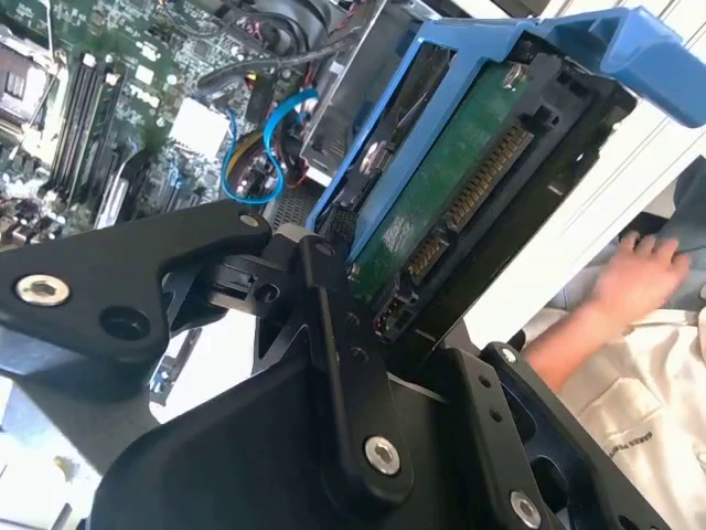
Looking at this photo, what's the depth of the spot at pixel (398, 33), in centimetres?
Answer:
25.3 cm.
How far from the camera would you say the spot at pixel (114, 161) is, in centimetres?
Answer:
41.6 cm, roughly.
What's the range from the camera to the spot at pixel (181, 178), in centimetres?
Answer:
Around 43.2 cm.
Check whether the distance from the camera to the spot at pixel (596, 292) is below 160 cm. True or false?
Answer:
True
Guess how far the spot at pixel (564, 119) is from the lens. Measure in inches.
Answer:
Approximately 3.3 in.
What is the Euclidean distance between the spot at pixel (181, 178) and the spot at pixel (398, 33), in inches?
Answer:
I'd say 10.6 in.
